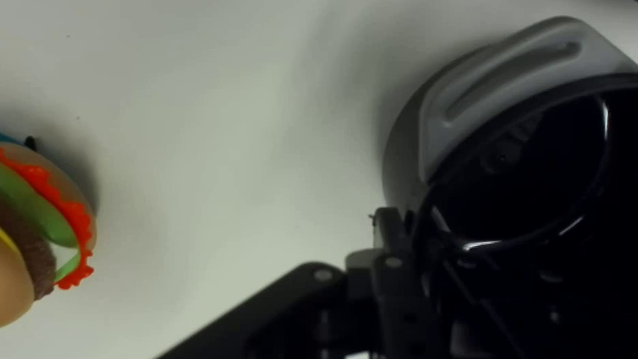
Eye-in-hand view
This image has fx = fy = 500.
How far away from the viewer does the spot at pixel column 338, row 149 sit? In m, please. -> Looks like 0.231m.
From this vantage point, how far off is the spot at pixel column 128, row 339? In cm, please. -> The camera is 29.4cm from the spot at pixel column 128, row 339.
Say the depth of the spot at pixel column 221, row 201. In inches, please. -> Maybe 9.7in.
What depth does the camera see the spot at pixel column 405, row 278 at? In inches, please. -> Depth: 4.8in.
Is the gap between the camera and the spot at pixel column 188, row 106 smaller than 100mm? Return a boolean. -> False
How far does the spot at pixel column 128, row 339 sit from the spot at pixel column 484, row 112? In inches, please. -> Roughly 9.7in.
